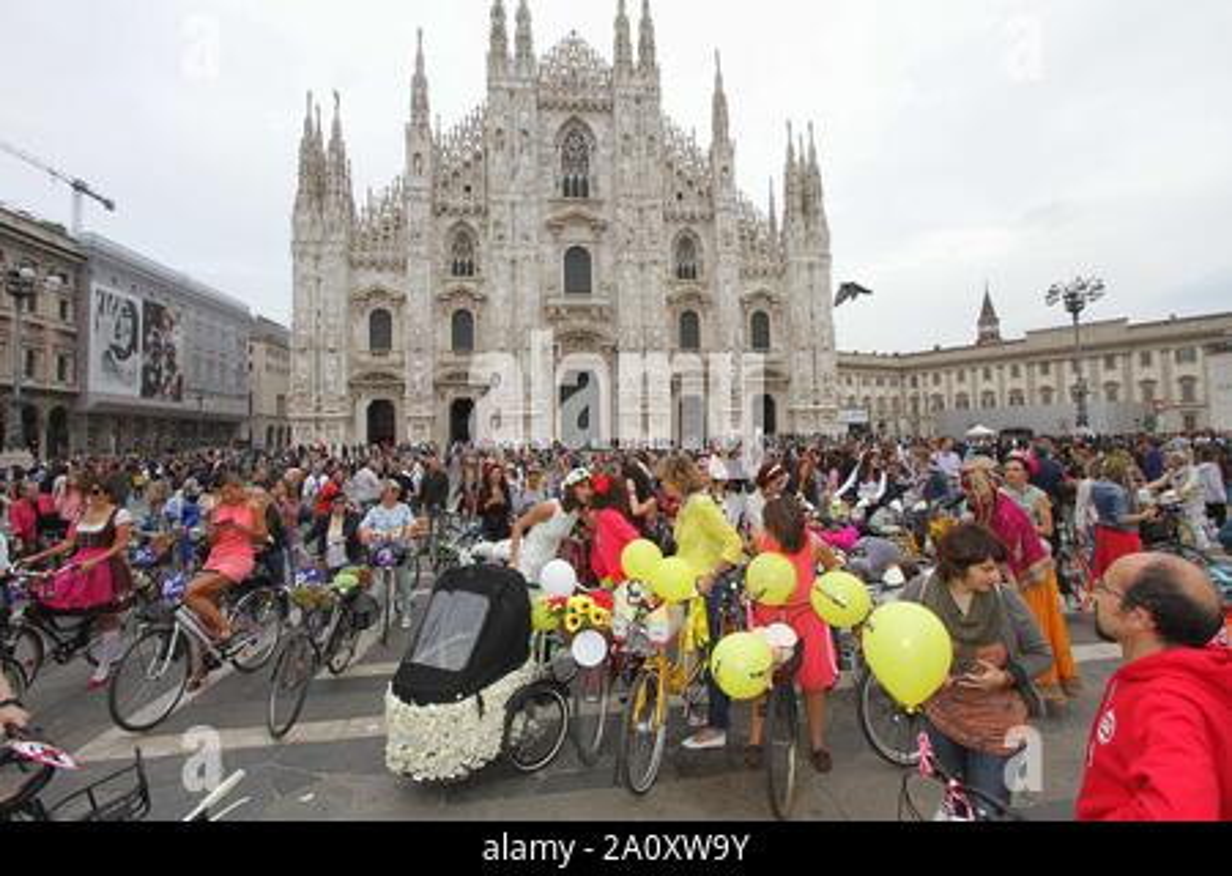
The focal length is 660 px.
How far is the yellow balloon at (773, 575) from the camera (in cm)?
368.4
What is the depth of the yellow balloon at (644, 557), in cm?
420.7
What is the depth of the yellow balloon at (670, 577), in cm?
397.2
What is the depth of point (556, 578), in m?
4.273
